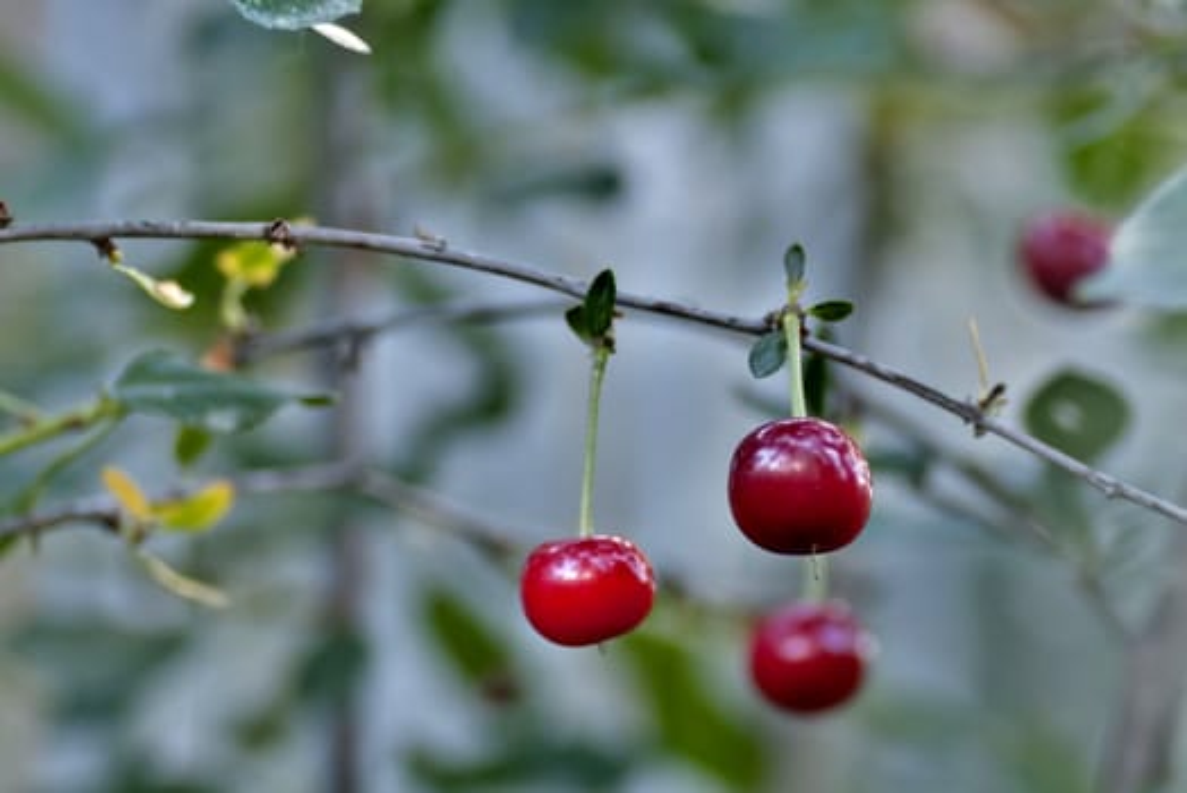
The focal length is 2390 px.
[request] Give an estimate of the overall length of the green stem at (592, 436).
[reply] Estimated 0.02 m.
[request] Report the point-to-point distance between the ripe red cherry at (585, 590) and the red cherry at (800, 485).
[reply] Approximately 0.04 m.
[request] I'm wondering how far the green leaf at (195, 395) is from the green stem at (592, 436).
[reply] I get 0.06 m.
